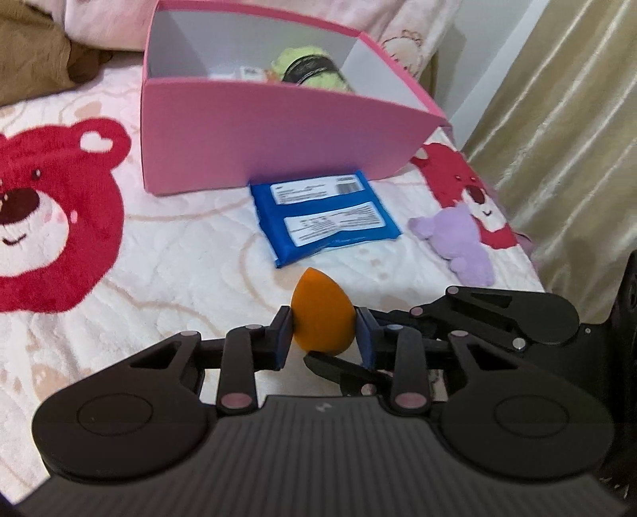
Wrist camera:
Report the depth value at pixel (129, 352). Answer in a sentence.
From the lens, pixel (129, 352) is about 15.3cm away.
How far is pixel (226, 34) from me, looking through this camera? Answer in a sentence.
Looking through the camera, pixel (226, 34) is about 28.0cm away.
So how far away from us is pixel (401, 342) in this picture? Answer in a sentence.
Judging by eye, pixel (401, 342) is 9.1cm from the camera.
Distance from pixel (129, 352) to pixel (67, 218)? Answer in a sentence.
Pixel (67, 218) and pixel (129, 352) are 12.4cm apart.
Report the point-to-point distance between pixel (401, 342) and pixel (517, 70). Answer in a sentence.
Measured point to point, pixel (401, 342) and pixel (517, 70) are 79.7cm apart.
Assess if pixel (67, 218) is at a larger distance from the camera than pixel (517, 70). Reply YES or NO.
NO
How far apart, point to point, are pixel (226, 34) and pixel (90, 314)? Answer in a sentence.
The estimated distance from pixel (90, 314) to pixel (226, 34) is 33.3cm.
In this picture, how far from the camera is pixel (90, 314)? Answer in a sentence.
The scene depth at pixel (90, 314) is 15.3cm.
